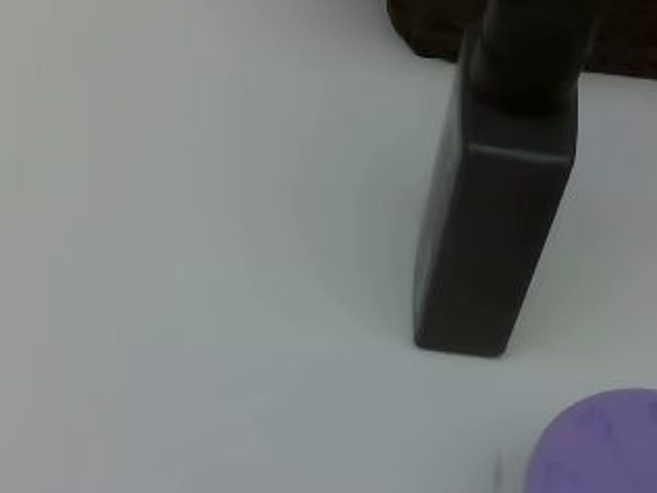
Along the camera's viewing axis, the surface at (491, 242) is 0.387 m out.
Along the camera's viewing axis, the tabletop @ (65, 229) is 0.463 m out.
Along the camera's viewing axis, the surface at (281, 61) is 0.532 m out.
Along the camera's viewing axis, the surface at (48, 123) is 0.498 m out.
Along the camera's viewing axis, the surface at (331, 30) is 0.547 m out.
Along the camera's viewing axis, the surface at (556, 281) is 0.467 m out.
